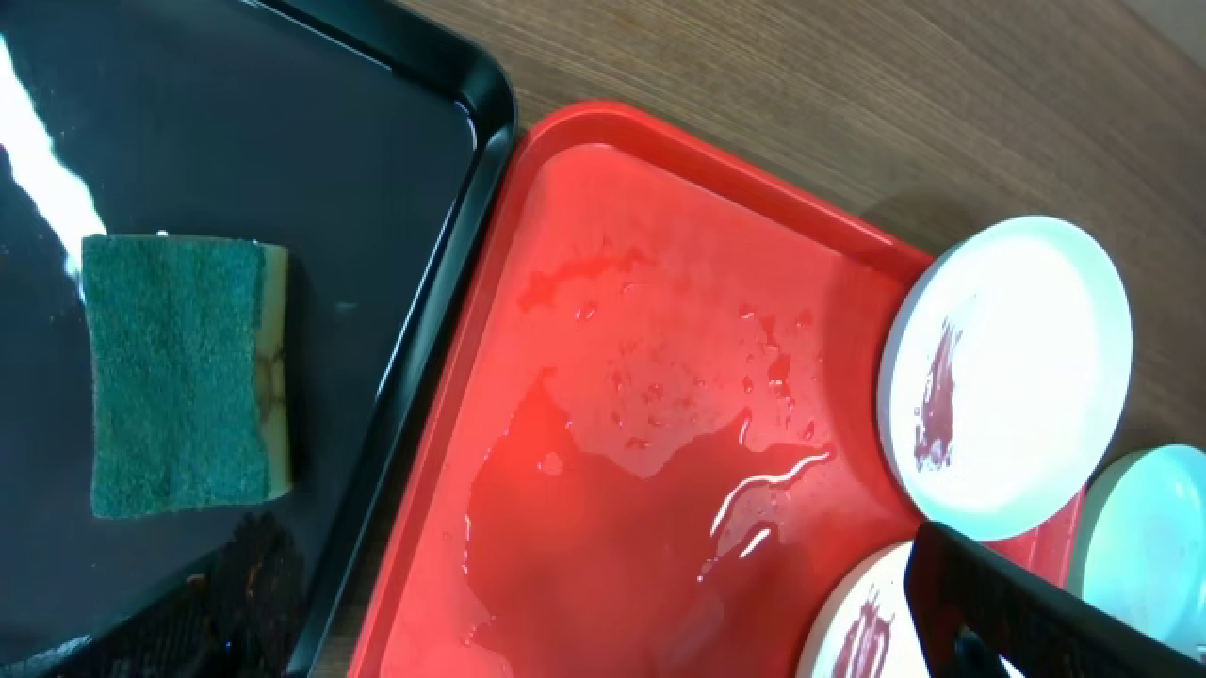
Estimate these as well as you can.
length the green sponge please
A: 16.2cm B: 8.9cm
B
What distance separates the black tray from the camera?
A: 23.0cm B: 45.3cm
A
